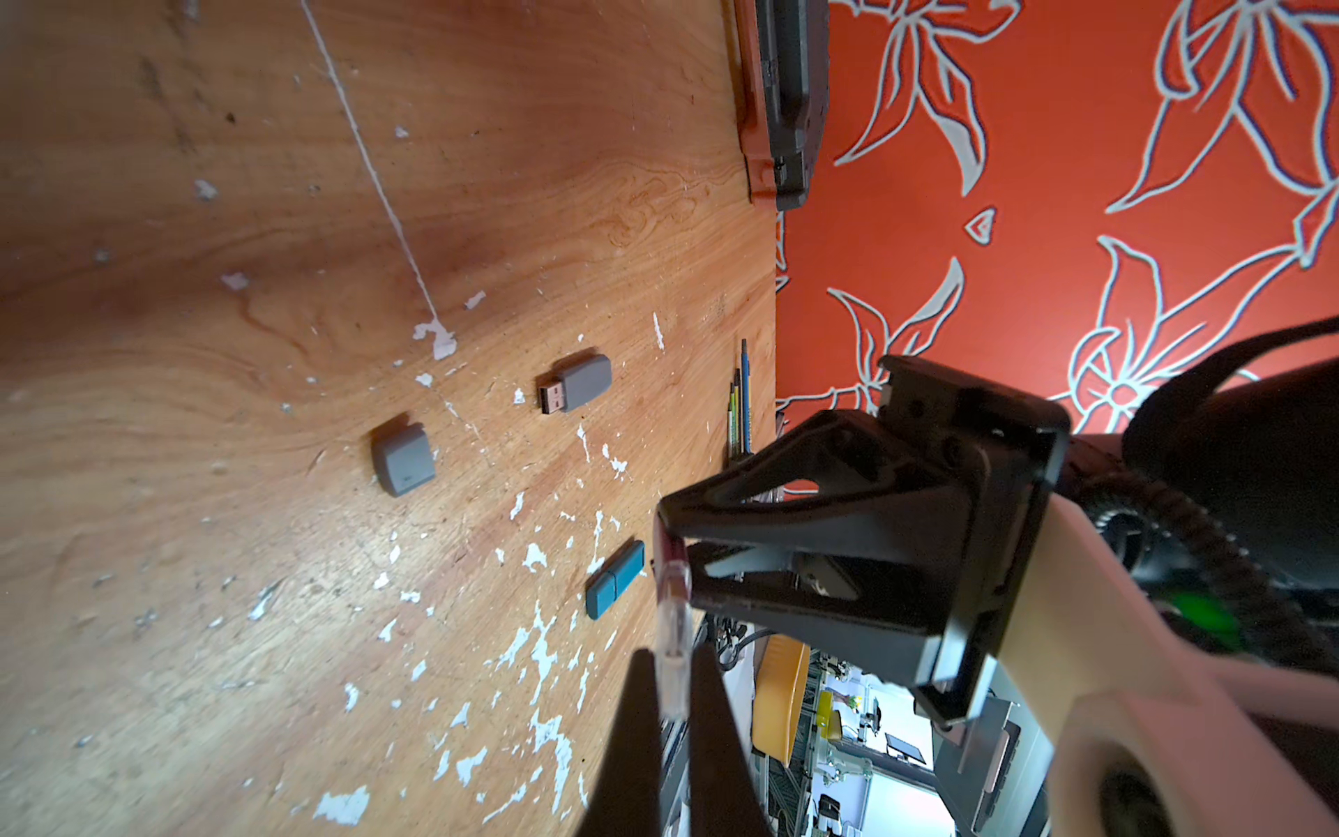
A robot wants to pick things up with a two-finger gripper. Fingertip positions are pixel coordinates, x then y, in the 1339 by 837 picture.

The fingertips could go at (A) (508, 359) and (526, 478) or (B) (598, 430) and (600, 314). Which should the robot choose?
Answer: B

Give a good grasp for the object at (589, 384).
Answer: [[566, 313], [589, 442]]

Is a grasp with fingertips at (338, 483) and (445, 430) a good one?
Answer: Yes

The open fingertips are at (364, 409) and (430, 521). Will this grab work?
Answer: No

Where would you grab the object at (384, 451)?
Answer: [[339, 485], [446, 440]]

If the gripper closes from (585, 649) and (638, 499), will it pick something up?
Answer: No

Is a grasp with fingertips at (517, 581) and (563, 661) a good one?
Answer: No

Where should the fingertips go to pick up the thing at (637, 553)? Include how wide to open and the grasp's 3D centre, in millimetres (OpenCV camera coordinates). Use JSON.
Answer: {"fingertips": [[572, 620], [646, 529]], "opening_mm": 86, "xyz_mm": [-38, 92, 282]}

